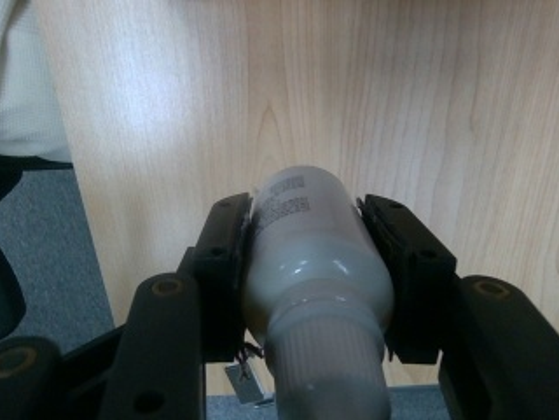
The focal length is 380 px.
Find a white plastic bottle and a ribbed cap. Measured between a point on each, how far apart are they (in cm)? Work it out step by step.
White plastic bottle: at (318, 284), depth ~ 7.1 cm
Ribbed cap: at (324, 336), depth ~ 6.3 cm
Difference across the image ~ 0.7 cm
Depth difference = 7.1 - 6.3 = 0.8 cm
Straight-line distance = sqrt(difference across the image**2 + depth difference**2) = sqrt(0.7**2 + 0.8**2) = 1.1 cm
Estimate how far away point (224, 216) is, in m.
0.094
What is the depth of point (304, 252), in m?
0.074
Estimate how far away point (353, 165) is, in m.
0.248
